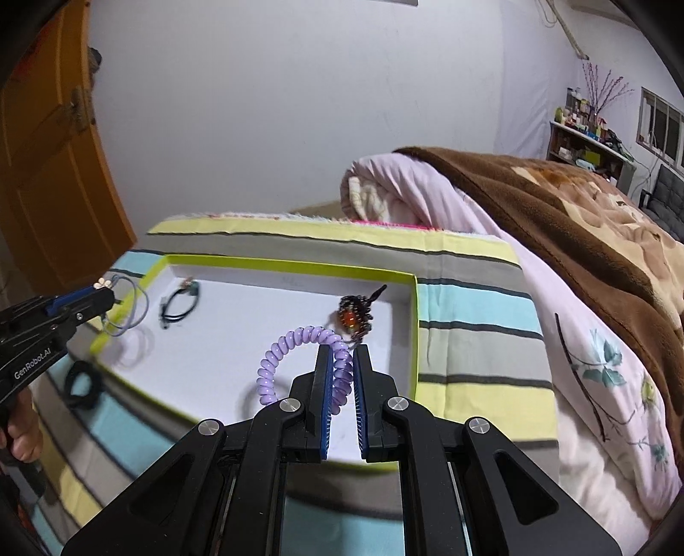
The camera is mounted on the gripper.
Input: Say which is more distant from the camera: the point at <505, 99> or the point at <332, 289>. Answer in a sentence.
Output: The point at <505, 99> is the more distant one.
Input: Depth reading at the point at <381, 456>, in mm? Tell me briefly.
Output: 64 millimeters, roughly.
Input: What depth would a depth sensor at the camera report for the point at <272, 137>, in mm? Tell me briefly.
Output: 1011 millimeters or so.
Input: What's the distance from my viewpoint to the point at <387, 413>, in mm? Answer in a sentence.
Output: It's about 73 millimeters away.
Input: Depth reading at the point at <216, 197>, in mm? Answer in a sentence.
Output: That's 1116 millimeters.
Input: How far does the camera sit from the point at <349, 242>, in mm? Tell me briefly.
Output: Roughly 303 millimeters.
